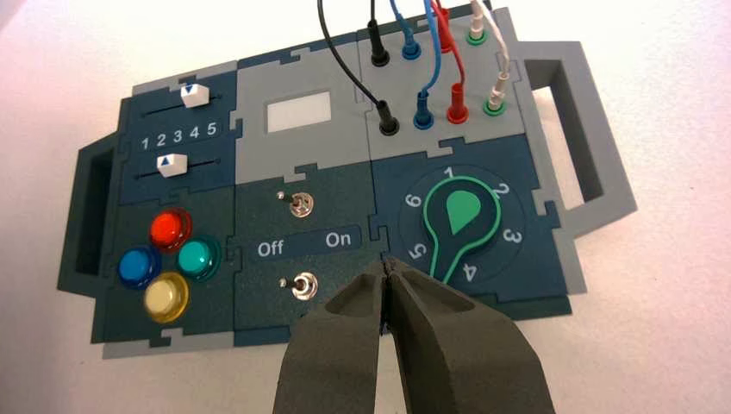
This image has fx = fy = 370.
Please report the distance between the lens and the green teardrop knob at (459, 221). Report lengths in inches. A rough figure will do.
That's 8 inches.
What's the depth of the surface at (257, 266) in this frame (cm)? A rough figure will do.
24 centimeters.
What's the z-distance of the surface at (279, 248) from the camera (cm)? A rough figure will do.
About 24 centimeters.
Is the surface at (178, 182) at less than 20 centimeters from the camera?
no
